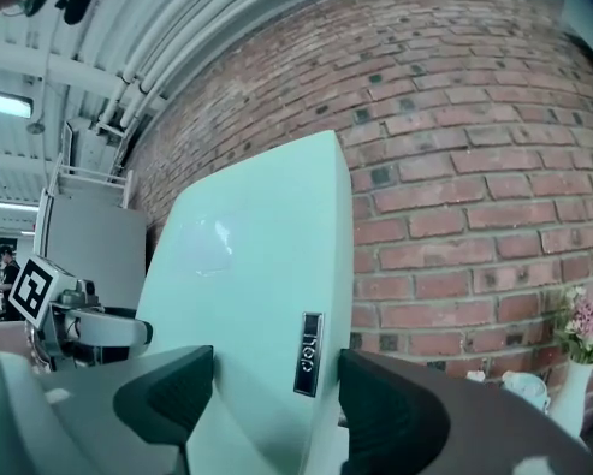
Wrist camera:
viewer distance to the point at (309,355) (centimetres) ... 7
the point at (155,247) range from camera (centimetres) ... 84
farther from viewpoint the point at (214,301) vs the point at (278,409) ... point at (214,301)
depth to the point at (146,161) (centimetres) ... 115
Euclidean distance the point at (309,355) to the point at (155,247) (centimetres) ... 110
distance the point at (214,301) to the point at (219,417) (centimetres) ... 7
